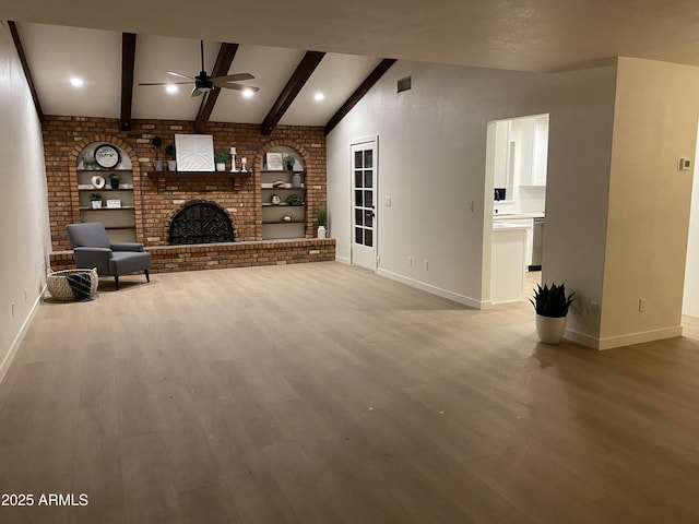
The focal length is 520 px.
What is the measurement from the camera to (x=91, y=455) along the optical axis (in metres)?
2.59

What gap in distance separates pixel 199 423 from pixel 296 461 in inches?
28.2

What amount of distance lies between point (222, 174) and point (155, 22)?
564 cm

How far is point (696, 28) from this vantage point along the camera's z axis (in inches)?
121

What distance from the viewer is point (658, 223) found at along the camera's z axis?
4281 mm

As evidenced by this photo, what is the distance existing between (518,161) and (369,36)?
17.1ft

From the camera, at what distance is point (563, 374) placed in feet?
11.9

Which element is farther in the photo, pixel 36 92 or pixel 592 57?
pixel 36 92

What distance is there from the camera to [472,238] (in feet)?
18.2

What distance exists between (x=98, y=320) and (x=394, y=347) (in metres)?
2.98

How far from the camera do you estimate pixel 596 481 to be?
2.34 meters

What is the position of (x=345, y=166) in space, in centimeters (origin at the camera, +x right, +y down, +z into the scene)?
(-6, -155, 849)

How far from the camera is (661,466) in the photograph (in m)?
2.48

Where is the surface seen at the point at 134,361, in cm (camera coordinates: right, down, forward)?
(-162, 75, 395)

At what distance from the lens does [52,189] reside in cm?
768

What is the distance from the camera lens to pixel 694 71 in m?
4.20

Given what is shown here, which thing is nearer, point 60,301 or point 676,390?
point 676,390

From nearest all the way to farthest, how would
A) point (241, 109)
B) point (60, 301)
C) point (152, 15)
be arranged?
point (152, 15) → point (60, 301) → point (241, 109)

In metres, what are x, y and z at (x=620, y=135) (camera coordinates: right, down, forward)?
(2.07, -0.96, 3.98)

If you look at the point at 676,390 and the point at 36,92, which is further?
the point at 36,92

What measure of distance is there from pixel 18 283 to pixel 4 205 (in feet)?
2.46

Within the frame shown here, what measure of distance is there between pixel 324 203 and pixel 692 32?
6720 millimetres

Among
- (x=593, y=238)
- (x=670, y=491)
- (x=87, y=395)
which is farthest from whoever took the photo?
(x=593, y=238)
